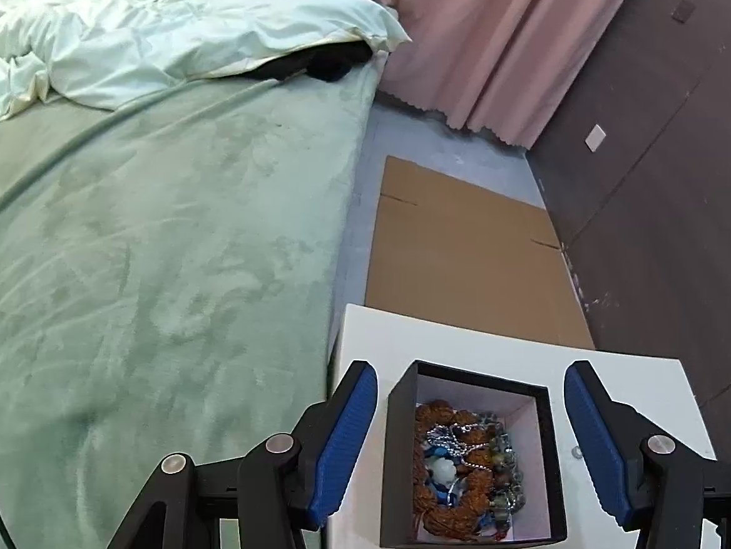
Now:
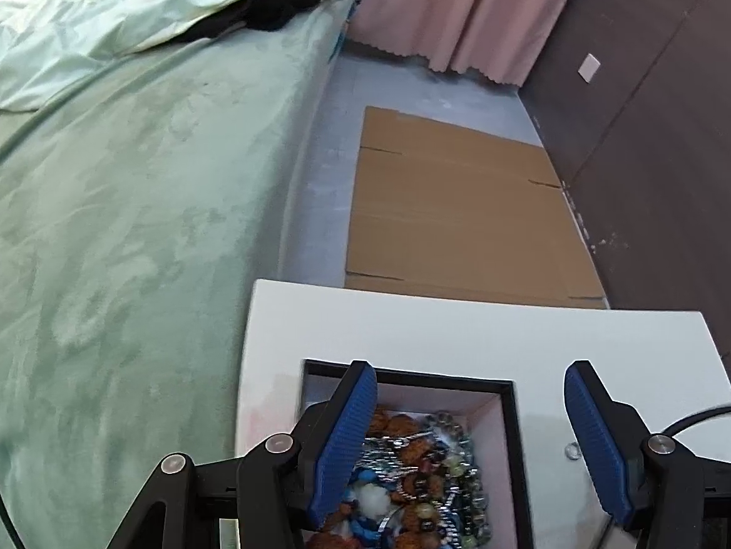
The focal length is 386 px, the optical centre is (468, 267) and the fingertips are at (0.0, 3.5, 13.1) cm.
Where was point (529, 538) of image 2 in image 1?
[559, 499]
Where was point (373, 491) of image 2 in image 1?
[445, 463]
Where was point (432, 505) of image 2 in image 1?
[488, 475]
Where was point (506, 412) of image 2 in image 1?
[540, 412]
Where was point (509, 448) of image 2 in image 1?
[543, 439]
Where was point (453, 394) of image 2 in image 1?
[501, 394]
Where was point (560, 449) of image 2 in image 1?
[569, 448]
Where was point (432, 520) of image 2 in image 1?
[490, 481]
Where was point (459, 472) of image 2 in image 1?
[502, 455]
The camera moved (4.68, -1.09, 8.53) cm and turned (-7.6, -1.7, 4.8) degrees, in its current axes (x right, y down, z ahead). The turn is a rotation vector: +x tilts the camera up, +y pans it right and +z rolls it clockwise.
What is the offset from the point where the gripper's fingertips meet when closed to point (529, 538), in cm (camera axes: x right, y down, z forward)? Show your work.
In image 1: (559, 499)
Lens distortion: too large to triangulate
Depth by eye ~ 13.9 cm
Right of the camera ~ 2.7 cm
Down from the camera ~ 12.0 cm
Offset = (right, down, depth) - fingertips = (2.7, 12.0, 13.9) - (0.0, 3.5, 13.1) = (2.7, 8.5, 0.8) cm
Would closing now pinch that exact spot? no
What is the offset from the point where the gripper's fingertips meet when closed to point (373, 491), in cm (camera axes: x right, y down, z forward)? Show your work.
In image 1: (445, 463)
Lens distortion: too large to triangulate
Depth by eye ~ 16.1 cm
Right of the camera ~ -4.6 cm
Down from the camera ~ 10.9 cm
Offset = (right, down, depth) - fingertips = (-4.6, 10.9, 16.1) - (0.0, 3.5, 13.1) = (-4.6, 7.4, 3.0) cm
Would closing now pinch that exact spot? no
